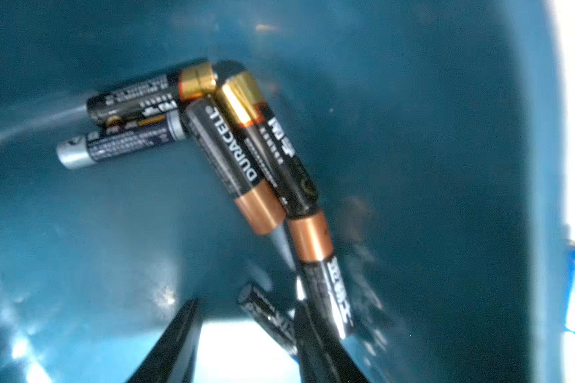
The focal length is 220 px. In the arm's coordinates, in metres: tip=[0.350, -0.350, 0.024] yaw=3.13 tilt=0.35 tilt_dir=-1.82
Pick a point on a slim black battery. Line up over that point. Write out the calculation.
Slim black battery: at (264, 311)
Going straight down, the gripper lands at: (254, 309)
Offset right in the picture ≈ 0.004 m
Offset up in the picture ≈ 0.001 m
Picture right, in the arm's axes = (cos(yaw), sin(yaw)) = (cos(3.13), sin(3.13)) = (-1.000, 0.012)
Picture up, in the arm's axes = (-sin(yaw), cos(yaw)) = (-0.012, -1.000)
Move = offset right × picture right + offset up × picture up = 0.004 × (-1.000, 0.012) + 0.001 × (-0.012, -1.000) = (-0.004, -0.001) m
Goal = tip + move = (0.350, -0.350) + (-0.004, -0.001) = (0.346, -0.351) m
Distance to move = √((-0.004)² + (-0.001)²) = 0.004 m
Lined up already (within 0.02 m)? 0.004 < 0.02, so yes
